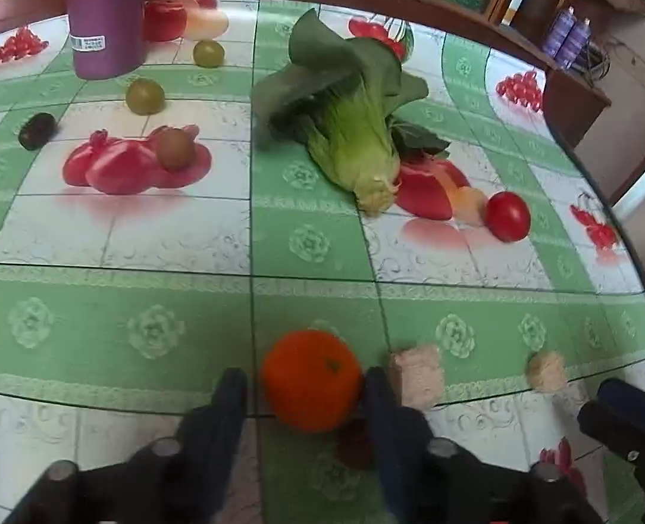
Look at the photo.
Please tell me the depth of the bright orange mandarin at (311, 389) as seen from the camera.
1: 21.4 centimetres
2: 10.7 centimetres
2
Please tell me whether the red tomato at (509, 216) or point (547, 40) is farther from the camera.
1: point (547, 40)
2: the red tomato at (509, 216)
1
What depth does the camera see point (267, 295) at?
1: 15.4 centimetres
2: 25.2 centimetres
1
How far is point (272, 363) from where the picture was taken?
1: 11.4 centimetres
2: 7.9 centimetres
1
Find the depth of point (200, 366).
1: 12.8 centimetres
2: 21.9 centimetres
1
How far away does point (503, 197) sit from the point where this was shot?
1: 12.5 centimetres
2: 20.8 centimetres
2
